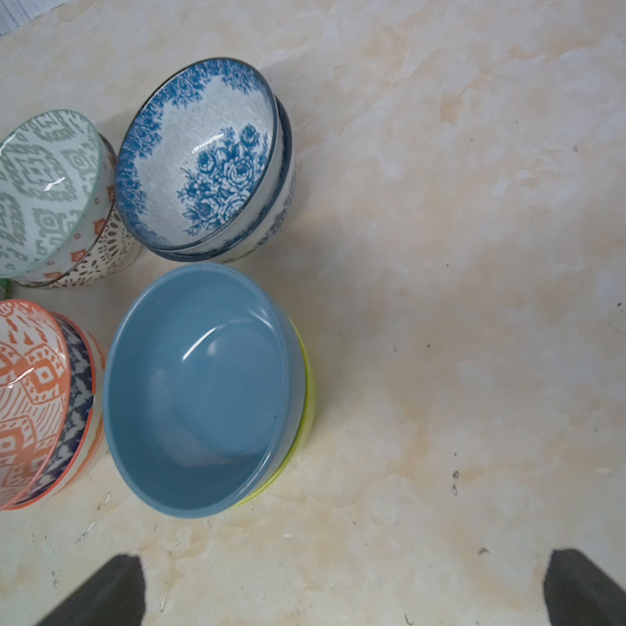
* **fingertip-to-white patterned bowl near (198, 157) lateral offset:** left by 10 centimetres
* **tool tip to the white patterned bowl near (198, 157) along axis:** 25 centimetres
* **the blue bowl near (206, 377) forward distance from tips along the tool axis:** 14 centimetres
* **the white patterned bowl near (198, 157) vertical offset from gripper line, tool frame:** up by 5 centimetres
* **the blue bowl near (206, 377) lateral position vs fingertips:** left by 8 centimetres
